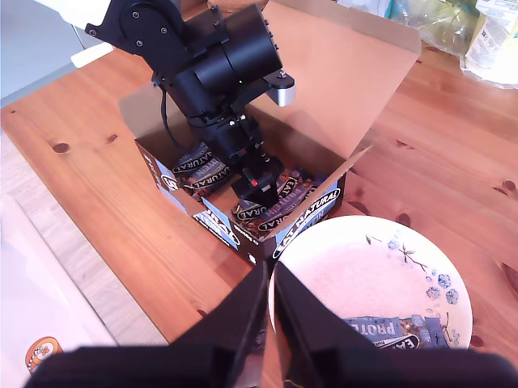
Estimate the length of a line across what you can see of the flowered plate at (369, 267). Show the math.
Physical size ~ 18.2 cm
Opposite edges: (287, 248), (467, 296)
Apparent size = sqrt((467 - 287)**2 + (296 - 248)**2) = 186 px
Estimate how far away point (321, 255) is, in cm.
41.9
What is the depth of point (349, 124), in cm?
41.9
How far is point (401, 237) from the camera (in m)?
0.409
